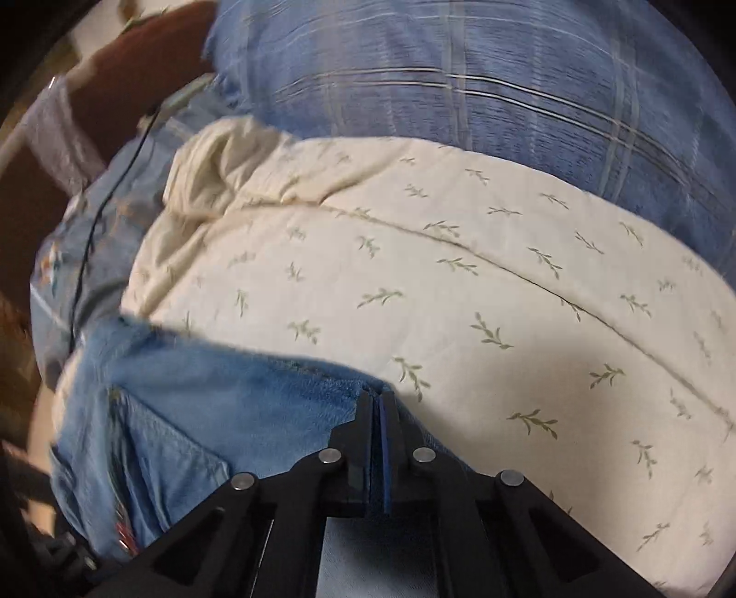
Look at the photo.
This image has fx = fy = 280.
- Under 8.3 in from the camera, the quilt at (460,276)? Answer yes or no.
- Yes.
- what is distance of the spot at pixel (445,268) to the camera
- 6.8 in.
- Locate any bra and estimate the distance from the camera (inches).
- I can't find the bra in this picture.
